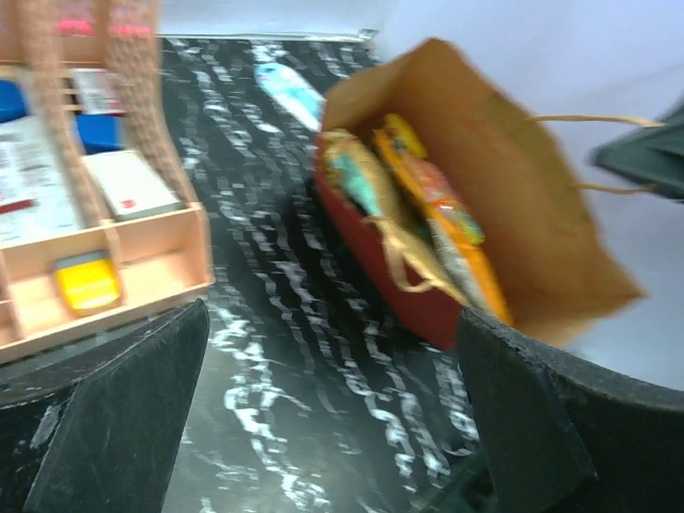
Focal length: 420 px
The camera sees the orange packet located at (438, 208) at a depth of 472 mm.
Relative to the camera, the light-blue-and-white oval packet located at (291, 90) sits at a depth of 666 mm.
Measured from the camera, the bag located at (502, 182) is 430 mm away.
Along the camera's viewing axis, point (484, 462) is 538 mm out.
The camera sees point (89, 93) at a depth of 473 mm.
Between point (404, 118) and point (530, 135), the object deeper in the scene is point (404, 118).
